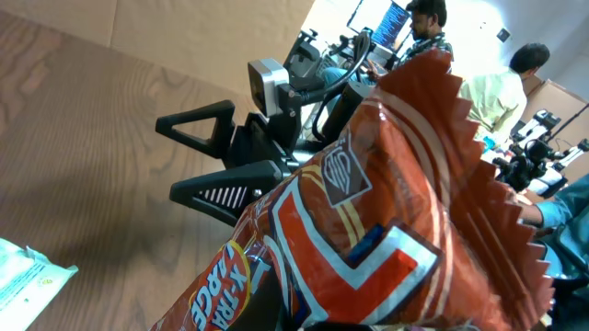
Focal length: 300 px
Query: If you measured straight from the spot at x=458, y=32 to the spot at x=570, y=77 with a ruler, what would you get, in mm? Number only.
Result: 1471
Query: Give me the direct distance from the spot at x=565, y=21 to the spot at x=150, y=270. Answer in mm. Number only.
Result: 4379
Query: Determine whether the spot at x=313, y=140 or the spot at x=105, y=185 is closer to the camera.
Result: spot at x=313, y=140
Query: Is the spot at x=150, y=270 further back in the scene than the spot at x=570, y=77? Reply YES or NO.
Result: NO
